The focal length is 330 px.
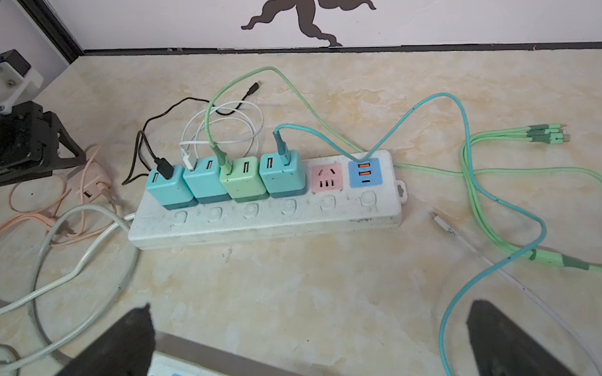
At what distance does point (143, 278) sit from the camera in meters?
0.385

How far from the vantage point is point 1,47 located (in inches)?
25.46

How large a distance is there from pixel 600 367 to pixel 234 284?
0.309 meters

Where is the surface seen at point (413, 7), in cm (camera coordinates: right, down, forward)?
(18.1, -27.4, 48.5)

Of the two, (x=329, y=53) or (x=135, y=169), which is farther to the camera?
(x=329, y=53)

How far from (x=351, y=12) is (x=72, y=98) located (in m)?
0.552

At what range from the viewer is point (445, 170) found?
0.370 metres

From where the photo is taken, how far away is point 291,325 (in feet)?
1.061

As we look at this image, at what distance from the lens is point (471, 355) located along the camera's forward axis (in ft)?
0.918

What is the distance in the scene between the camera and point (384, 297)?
1.040 ft

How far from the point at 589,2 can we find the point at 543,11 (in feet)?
0.176

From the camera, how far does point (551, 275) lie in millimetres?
294

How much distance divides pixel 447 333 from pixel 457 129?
22.0 centimetres

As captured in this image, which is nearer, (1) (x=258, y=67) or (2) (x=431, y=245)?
(2) (x=431, y=245)

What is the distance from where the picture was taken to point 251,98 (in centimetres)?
51.2

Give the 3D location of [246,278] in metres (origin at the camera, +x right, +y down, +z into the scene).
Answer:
(-0.056, 0.084, 0.357)

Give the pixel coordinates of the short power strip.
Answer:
(219, 370)

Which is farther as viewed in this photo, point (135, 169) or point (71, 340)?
point (135, 169)

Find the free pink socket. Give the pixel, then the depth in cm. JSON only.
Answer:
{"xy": [326, 177], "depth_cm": 36.4}

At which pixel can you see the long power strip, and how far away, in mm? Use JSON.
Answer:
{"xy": [264, 224], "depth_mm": 352}
